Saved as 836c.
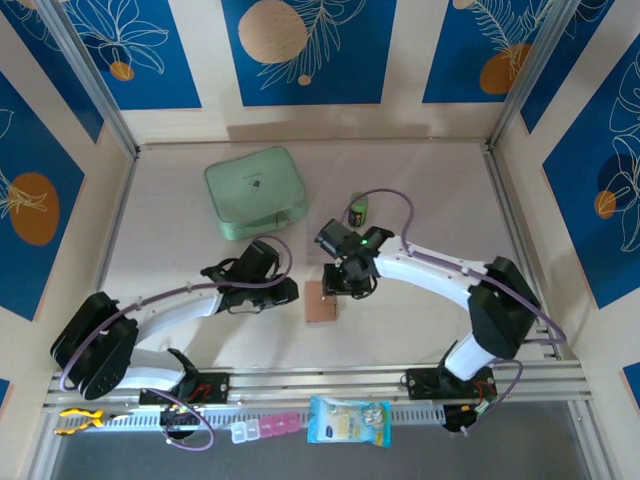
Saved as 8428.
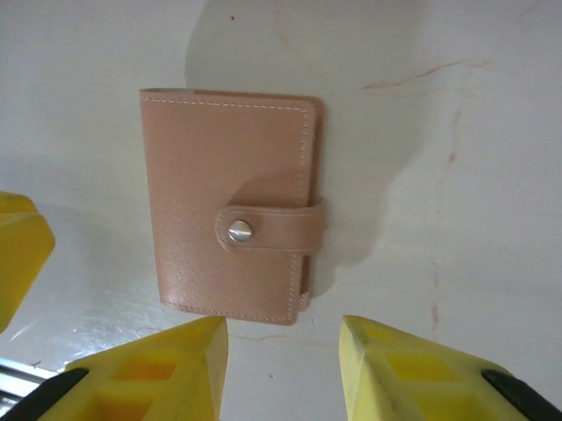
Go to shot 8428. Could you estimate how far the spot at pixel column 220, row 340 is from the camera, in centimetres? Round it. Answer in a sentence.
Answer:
It's roughly 9cm from the lens.
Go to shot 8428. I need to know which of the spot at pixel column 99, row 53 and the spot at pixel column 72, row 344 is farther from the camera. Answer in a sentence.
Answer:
The spot at pixel column 72, row 344 sits farther back.
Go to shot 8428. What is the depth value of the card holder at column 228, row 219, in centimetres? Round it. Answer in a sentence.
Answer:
The card holder at column 228, row 219 sits about 14cm away.
